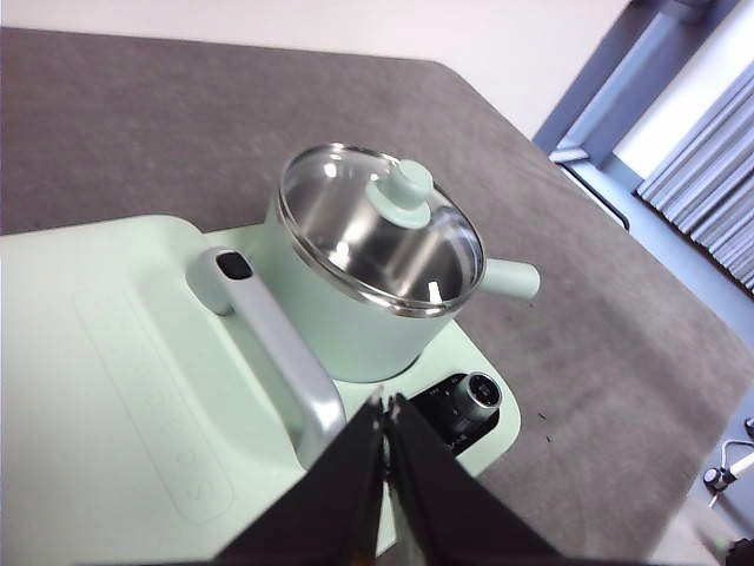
> Estimate how far from the lens the spot located at (277, 343) is. In mm, please.
About 286 millimeters
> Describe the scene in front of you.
A pale green appliance sits on a grey-brown tabletop, with a lidded pot of the same colour on its right-hand part and a thick grey handle beside the pot. A round control knob on a black panel is near the appliance's front corner. Your dark gripper reaches in from the bottom of the view, and there is a white wall behind the table.
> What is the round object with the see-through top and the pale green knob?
It is a small pale green cooking pot with a glass lid.
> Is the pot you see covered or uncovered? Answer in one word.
Covered
> What left-right shift would put the TCP in line with the spot located at (277, 343) in mm?
Left 59 millimeters
